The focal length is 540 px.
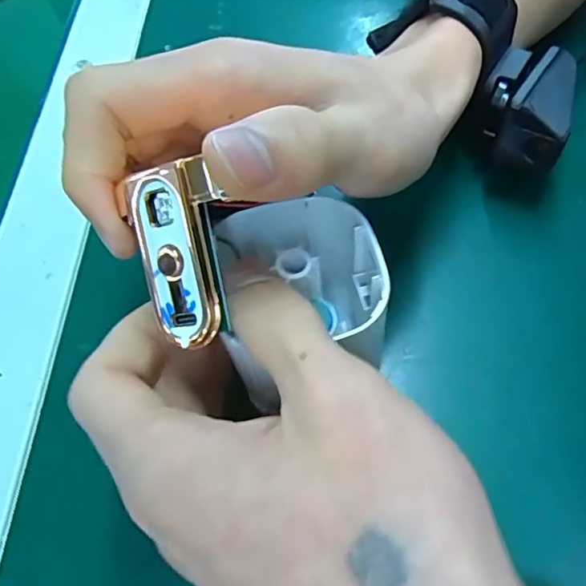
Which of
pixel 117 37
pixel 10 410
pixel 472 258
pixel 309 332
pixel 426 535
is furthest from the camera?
pixel 117 37

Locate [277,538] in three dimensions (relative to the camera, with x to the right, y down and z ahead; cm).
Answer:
(-0.3, 5.0, 10.8)

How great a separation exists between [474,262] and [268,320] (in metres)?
0.143

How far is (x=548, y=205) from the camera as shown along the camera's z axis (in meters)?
0.254

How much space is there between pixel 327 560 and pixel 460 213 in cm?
19.4

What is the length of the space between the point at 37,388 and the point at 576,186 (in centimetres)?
25.8

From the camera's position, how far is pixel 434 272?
248 millimetres

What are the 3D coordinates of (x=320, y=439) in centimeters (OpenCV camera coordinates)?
(0.6, 3.2, 11.4)

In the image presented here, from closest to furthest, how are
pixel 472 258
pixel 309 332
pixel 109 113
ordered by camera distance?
1. pixel 309 332
2. pixel 109 113
3. pixel 472 258

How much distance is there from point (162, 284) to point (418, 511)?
0.092 m

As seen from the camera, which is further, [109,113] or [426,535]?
[109,113]

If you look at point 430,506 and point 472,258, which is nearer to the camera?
point 430,506

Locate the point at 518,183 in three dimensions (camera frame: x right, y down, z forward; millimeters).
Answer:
(111, -54, 258)

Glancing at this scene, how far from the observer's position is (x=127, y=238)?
16.8cm

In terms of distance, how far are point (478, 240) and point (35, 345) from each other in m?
0.199

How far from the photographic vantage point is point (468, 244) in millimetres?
253

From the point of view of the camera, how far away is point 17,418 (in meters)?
0.222

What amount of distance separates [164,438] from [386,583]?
2.35 inches

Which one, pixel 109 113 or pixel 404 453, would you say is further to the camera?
pixel 109 113

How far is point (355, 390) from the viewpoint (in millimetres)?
121

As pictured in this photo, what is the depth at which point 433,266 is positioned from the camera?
0.249 metres

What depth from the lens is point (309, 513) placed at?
107 mm

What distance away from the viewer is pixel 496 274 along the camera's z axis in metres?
0.245
